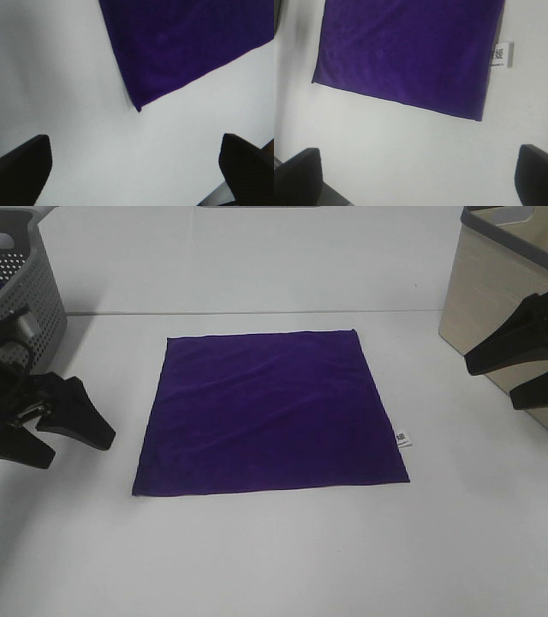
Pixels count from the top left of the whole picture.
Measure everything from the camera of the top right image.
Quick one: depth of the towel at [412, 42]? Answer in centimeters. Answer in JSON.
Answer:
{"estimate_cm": 33.4}
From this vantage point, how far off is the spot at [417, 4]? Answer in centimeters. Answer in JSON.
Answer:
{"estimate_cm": 32.7}
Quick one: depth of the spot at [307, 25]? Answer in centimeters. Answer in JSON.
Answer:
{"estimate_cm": 50.5}
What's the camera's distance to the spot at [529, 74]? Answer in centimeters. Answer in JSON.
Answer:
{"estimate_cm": 24.6}
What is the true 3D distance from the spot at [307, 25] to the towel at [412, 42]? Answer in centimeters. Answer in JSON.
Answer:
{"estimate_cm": 26.8}
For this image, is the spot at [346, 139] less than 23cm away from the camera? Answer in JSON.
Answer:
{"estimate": false}
